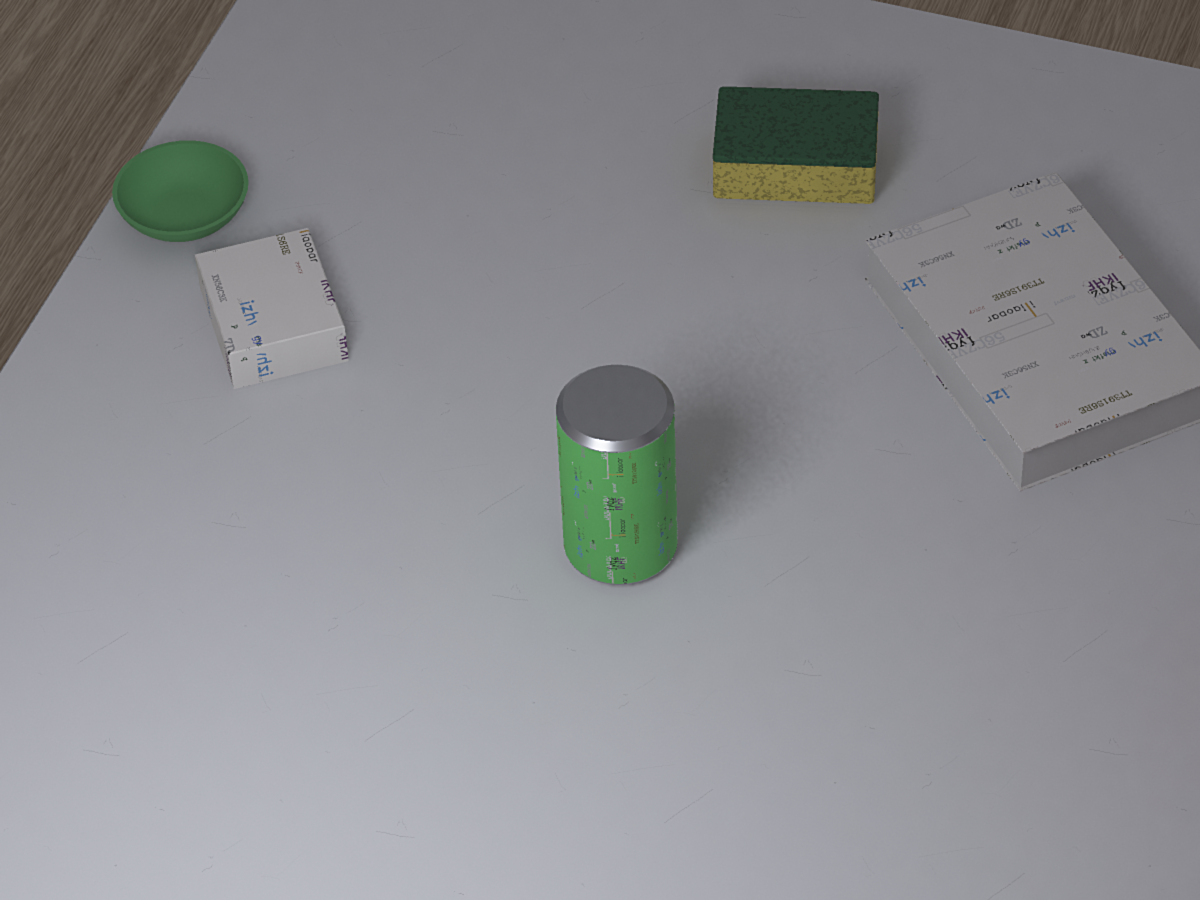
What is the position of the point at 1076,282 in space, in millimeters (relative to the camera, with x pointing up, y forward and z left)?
(101, 2186, -287)

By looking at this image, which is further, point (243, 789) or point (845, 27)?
point (845, 27)

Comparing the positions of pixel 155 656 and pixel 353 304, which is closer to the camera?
pixel 155 656

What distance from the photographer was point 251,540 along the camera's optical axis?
6.937ft

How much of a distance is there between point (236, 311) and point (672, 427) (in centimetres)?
32.5

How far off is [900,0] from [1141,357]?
128.9 cm

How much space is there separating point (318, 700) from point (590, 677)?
15.3 cm

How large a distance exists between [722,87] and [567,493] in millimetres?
379

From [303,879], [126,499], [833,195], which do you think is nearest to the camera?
[303,879]

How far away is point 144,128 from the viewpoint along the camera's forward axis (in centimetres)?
329.3

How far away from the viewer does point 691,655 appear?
6.715 ft

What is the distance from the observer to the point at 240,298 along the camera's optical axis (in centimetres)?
220.3

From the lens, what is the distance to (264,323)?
2188 mm

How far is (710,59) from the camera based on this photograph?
238.2 cm

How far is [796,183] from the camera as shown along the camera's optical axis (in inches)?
89.59

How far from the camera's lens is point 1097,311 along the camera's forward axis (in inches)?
85.40

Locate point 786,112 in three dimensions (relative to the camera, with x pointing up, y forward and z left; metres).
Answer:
(0.213, 2.289, -0.118)

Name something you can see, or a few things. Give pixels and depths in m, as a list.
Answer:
- can (617, 473): 2.007 m
- bowl (180, 190): 2.308 m
